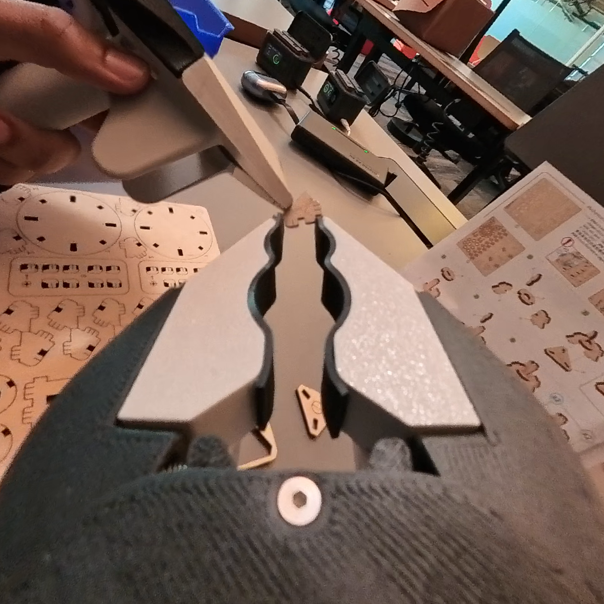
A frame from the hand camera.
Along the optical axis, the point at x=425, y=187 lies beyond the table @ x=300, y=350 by 30.5 cm.
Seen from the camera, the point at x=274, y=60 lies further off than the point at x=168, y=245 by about 25.8 cm.
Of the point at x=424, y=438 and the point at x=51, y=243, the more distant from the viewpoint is the point at x=51, y=243.
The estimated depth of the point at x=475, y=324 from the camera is 30.1 cm.
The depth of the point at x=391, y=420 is 6.8 cm.
